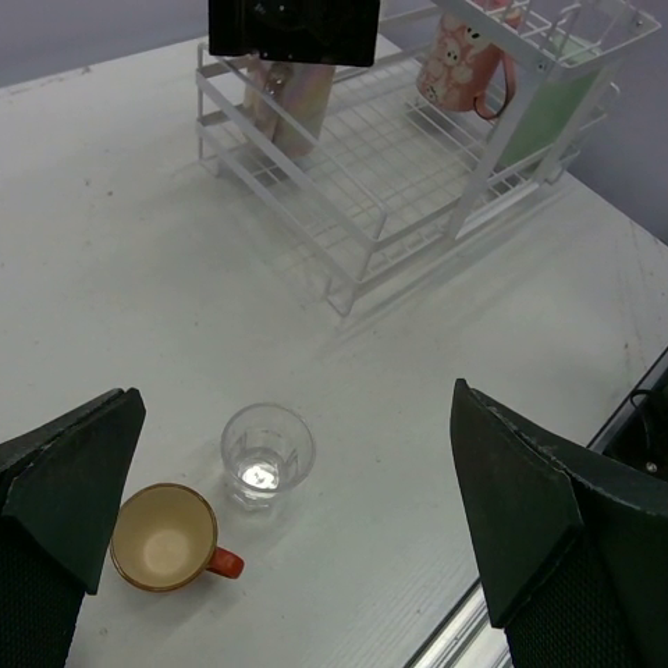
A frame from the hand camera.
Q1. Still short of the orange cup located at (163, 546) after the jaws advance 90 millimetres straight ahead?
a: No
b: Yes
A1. a

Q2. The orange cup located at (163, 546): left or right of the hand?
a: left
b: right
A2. a

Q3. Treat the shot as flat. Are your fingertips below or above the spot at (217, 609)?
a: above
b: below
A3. a

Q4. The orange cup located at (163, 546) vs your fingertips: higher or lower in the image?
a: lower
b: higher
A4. a

